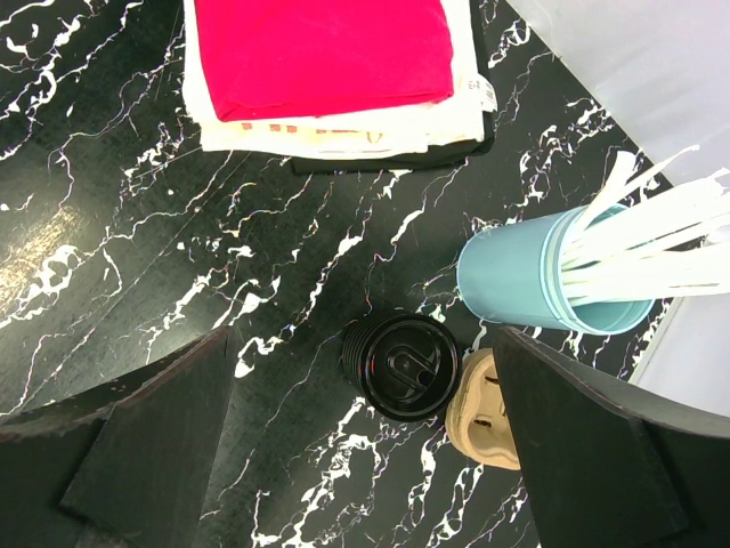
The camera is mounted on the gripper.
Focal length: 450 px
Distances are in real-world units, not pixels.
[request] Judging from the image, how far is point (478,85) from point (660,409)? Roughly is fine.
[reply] Close to 17 inches.
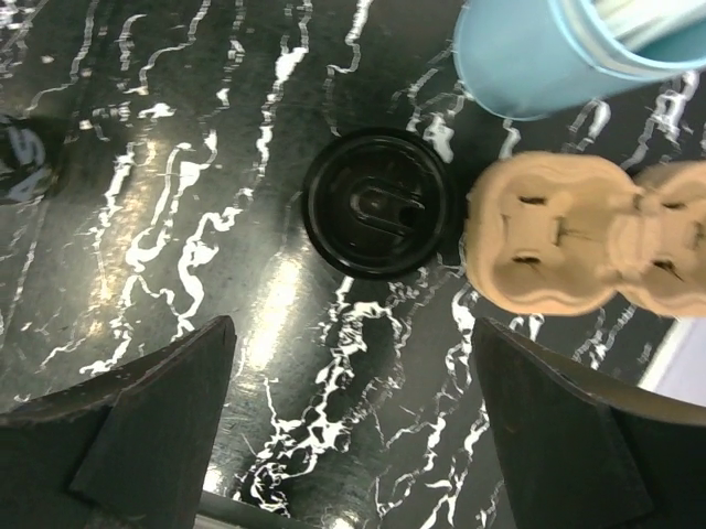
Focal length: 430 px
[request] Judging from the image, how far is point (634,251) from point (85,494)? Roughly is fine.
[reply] Close to 12 inches.
